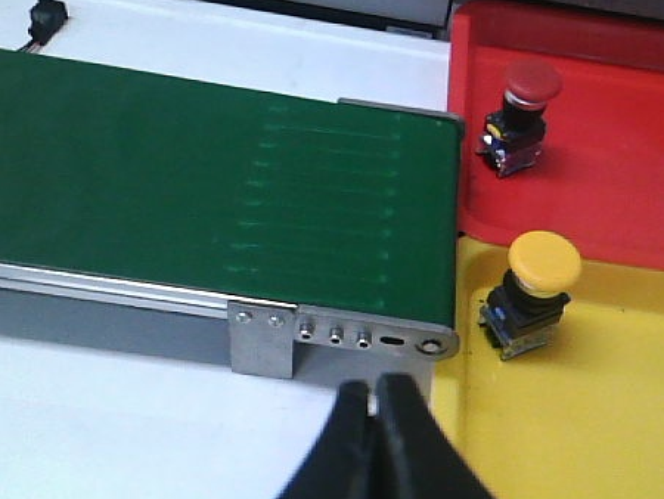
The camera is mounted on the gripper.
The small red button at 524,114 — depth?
46.5 centimetres
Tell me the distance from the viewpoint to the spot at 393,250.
37.6 centimetres
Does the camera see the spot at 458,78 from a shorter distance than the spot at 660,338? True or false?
false
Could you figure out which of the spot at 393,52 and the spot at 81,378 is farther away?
the spot at 393,52
